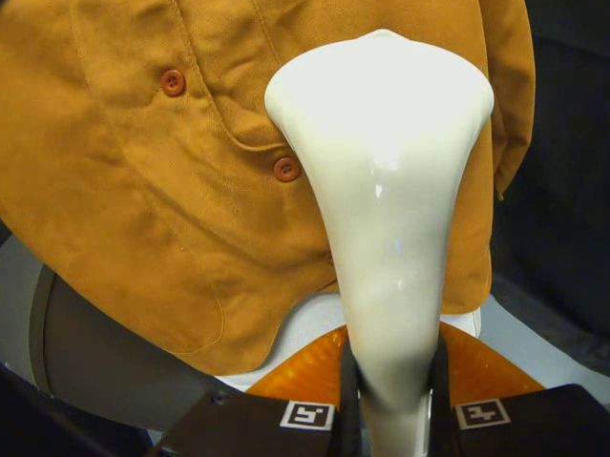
- the shirt at (179,127) observed depth (millimetres): 148
- depth at the garment steamer at (387,222) (millimetres): 101
- pixel (135,207) camera distance (millimetres): 178
- lens-to-pixel (552,25) distance (millimetres): 279
- pixel (365,165) camera range (millimetres): 101
